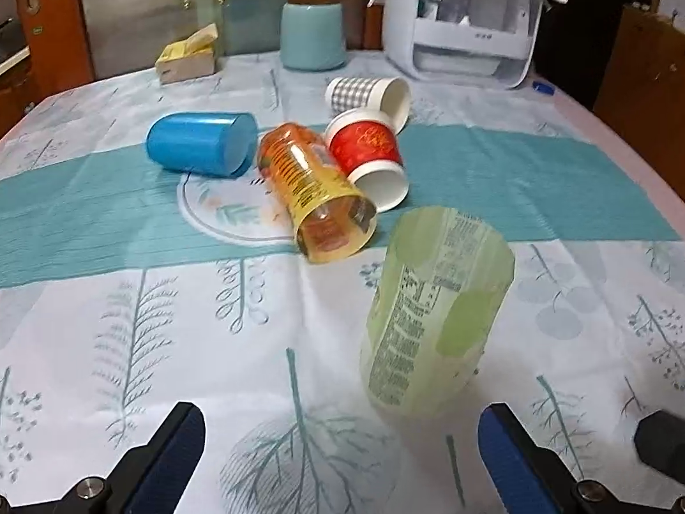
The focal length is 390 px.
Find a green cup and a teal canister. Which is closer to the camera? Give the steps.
Green cup: at (422, 373), depth ≈ 18.5 cm
Teal canister: at (312, 39), depth ≈ 53.5 cm
Comparison: 18.5 < 53.5
Closer to the camera: green cup
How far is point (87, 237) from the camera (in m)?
0.312
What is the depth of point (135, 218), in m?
0.328
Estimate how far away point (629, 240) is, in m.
0.347
